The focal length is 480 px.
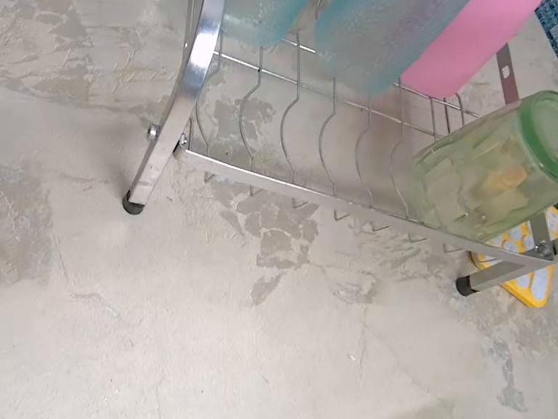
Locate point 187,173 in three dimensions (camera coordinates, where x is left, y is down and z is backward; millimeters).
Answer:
(73, -26, -371)

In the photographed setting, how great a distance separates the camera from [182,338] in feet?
1.046

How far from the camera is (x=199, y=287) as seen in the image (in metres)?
0.340

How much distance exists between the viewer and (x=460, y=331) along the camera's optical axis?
18.04 inches

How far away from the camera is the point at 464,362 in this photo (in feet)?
1.466

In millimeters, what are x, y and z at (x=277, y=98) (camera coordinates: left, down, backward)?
(6, -92, -452)

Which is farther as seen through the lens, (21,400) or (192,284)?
(192,284)

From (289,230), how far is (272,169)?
5.2 cm

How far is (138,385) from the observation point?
11.46 inches

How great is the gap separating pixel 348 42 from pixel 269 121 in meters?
0.085

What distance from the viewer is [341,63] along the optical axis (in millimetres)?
404

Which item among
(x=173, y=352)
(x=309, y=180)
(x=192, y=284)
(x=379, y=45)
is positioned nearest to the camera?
(x=173, y=352)

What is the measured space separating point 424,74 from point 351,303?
0.188 m

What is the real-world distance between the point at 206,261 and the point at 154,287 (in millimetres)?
46

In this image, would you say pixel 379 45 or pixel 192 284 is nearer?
pixel 192 284

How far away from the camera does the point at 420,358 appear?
1.389ft

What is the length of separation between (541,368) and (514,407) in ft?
0.183

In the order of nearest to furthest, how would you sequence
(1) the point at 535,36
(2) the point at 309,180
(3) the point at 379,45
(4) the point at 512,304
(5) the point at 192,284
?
(5) the point at 192,284
(3) the point at 379,45
(2) the point at 309,180
(4) the point at 512,304
(1) the point at 535,36

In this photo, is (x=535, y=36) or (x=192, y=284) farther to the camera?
(x=535, y=36)

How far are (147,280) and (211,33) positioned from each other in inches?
6.30

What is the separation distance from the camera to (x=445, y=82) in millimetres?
449

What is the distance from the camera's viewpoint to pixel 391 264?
0.447m

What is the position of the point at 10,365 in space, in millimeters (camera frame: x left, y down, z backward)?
(158, 86, -254)
